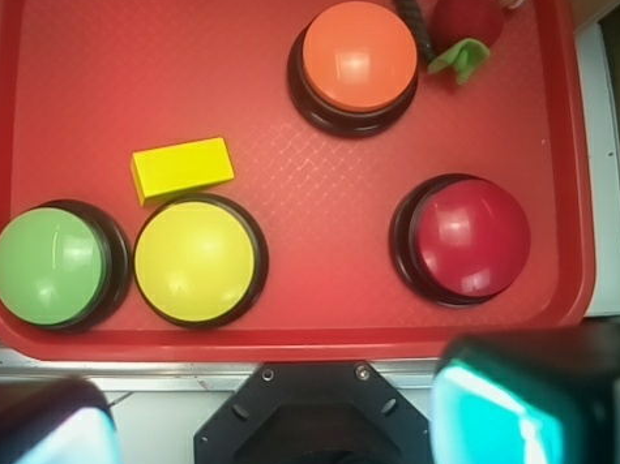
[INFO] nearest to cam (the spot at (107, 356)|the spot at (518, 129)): The spot at (107, 356)
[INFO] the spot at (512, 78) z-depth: 31 cm
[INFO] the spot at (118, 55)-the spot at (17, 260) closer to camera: The spot at (17, 260)
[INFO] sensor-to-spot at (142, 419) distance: 27 cm
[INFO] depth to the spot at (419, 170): 30 cm
